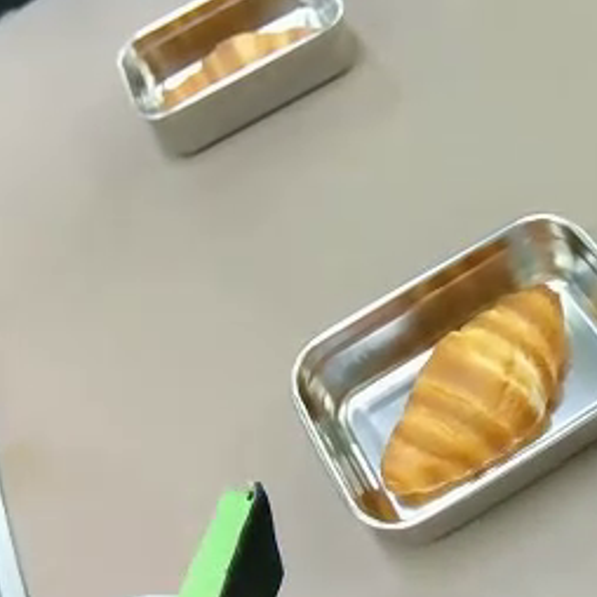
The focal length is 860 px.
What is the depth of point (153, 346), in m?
0.60
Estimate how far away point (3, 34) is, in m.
0.97
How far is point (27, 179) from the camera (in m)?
0.78
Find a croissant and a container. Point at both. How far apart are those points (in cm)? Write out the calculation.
Croissant: pixel (480, 400), depth: about 41.7 cm
Container: pixel (356, 372), depth: about 47.9 cm
Offset across the image: about 6.7 cm
Depth offset = 47.9 - 41.7 = 6.2 cm
Straight-line distance = sqrt(offset across the image^2 + depth offset^2) = sqrt(6.7^2 + 6.2^2) = 9.1 cm
